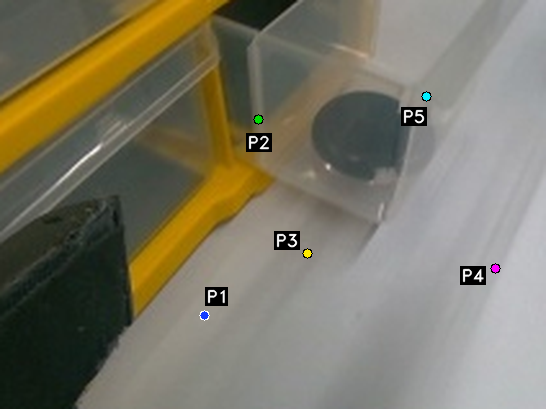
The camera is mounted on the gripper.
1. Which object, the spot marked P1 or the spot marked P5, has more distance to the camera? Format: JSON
{"value": "spot marked P1"}
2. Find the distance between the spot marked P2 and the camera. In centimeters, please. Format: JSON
{"value_cm": 24.3}
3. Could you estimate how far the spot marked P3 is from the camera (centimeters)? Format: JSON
{"value_cm": 27.4}
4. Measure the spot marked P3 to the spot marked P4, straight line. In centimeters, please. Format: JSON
{"value_cm": 9.1}
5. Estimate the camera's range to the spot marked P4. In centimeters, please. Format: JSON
{"value_cm": 26.0}
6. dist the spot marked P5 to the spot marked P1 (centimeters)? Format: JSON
{"value_cm": 13.8}
